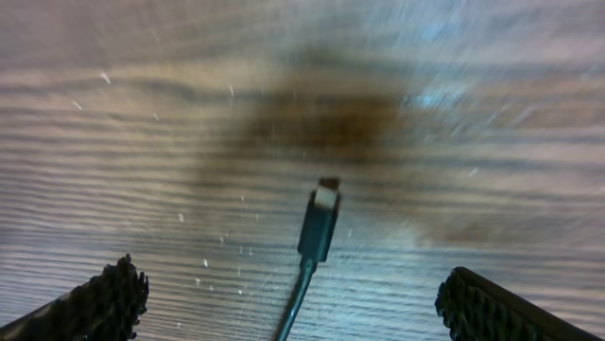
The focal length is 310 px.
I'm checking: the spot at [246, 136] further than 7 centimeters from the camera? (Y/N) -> Y
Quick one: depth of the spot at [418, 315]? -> About 12.1 centimeters from the camera.
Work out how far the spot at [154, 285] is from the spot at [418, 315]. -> Around 11.7 centimeters.
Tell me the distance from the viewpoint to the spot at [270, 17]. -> It's 10.8 centimeters away.
